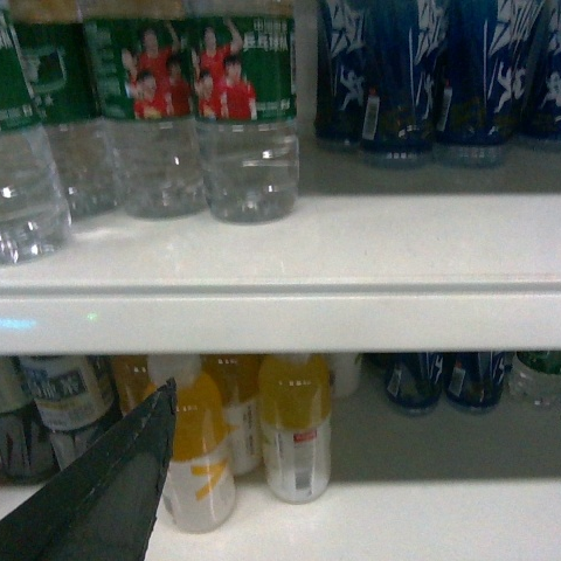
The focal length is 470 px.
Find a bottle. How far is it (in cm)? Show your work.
Location: (295, 380)
Endpoints: (262, 428), (330, 428)
Size in pixels = 330 − 262 = 68 px
Actual size ≈ 6.1 cm
Depth = focal length × actual size / size in pixels = 470 × 6.1 / 68 = 42.2 cm
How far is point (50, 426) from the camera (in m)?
0.404
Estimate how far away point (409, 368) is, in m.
0.541
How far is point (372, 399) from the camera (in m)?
0.598
